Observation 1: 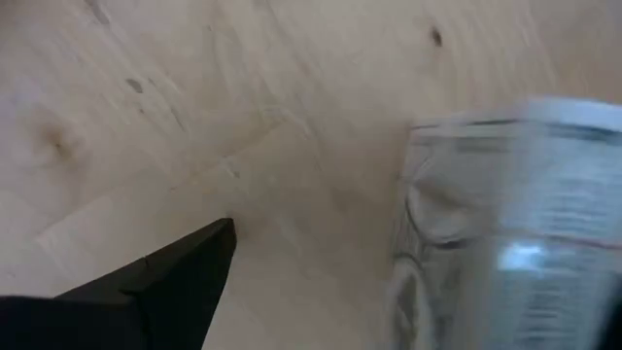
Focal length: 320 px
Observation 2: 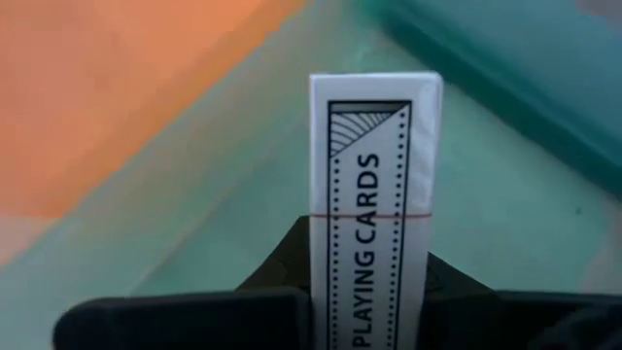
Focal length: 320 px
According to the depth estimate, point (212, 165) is 171 mm from the camera.
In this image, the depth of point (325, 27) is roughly 201 mm.
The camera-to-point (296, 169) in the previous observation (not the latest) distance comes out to 114 mm.
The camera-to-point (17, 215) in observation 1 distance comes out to 107 mm.
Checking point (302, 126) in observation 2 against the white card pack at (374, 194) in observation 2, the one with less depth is the white card pack at (374, 194) in observation 2.
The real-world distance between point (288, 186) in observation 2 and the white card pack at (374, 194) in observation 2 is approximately 119 mm.
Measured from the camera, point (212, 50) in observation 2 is 195 mm away.
